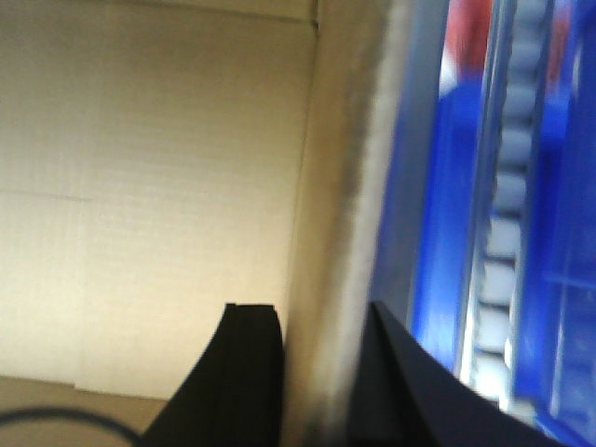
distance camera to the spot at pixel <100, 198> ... 0.300 meters.
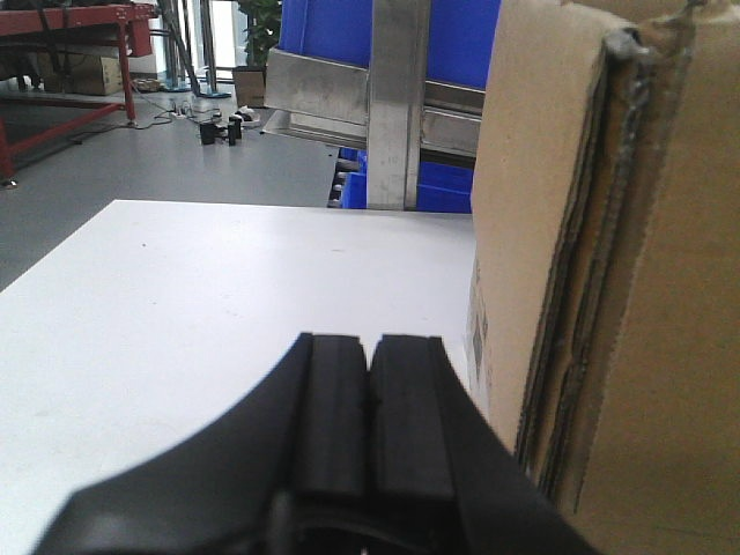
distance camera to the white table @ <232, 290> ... 0.520 meters.
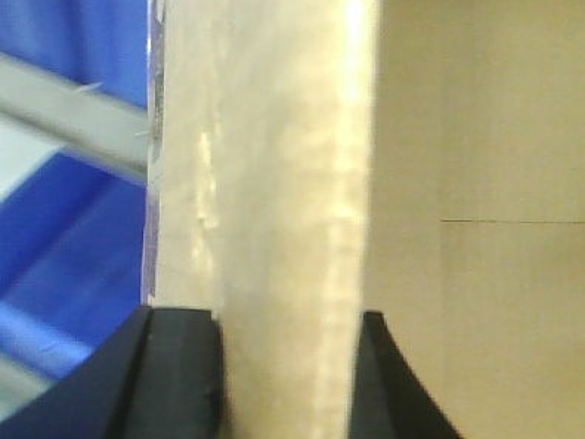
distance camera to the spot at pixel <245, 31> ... 0.098 meters.
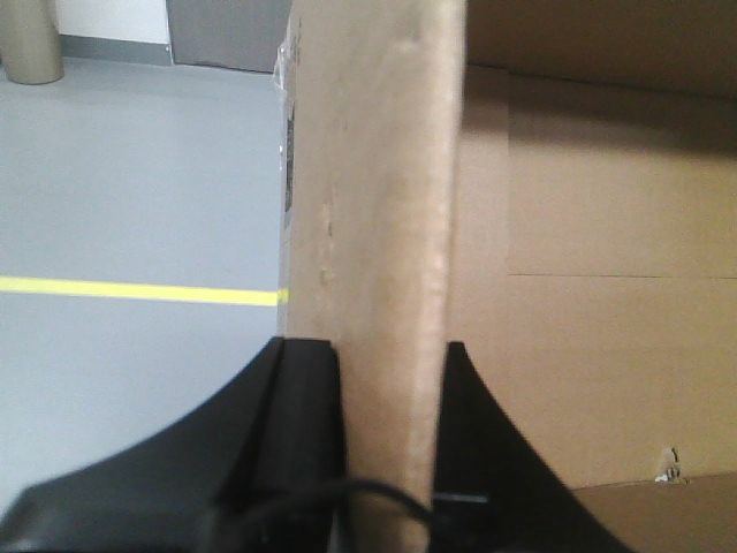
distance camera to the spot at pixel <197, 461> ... 0.068 meters.
